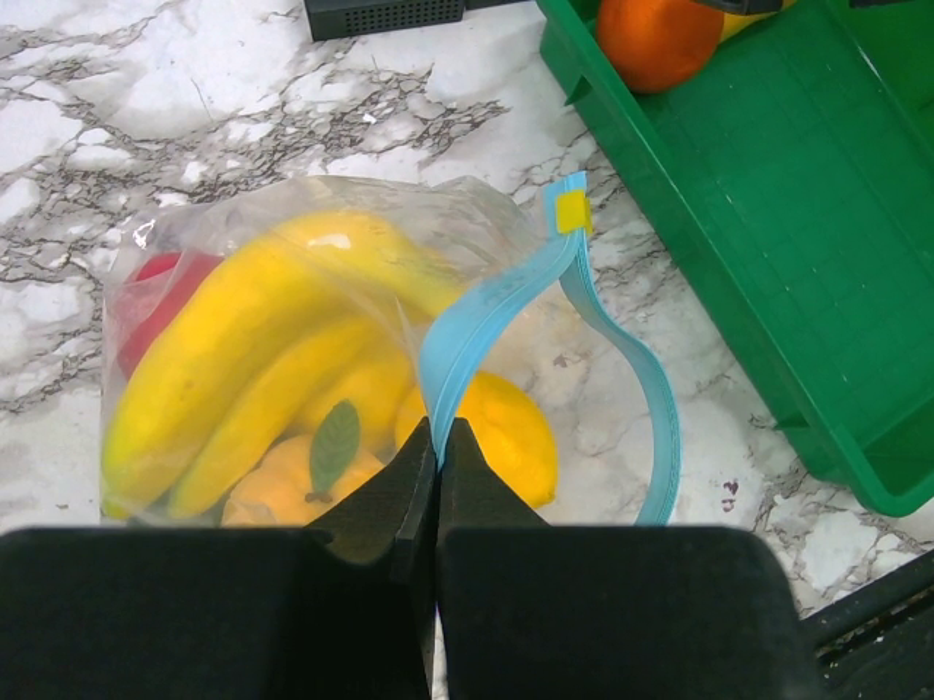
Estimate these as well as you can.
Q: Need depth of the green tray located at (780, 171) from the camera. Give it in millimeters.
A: 394 millimeters
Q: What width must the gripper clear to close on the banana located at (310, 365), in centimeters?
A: 2.2 centimeters
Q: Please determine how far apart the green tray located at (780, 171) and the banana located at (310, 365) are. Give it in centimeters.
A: 34.8 centimeters
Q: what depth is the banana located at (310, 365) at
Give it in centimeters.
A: 23.6 centimeters
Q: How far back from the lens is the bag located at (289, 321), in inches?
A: 8.7 inches
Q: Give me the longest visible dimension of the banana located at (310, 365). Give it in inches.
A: 4.3 inches
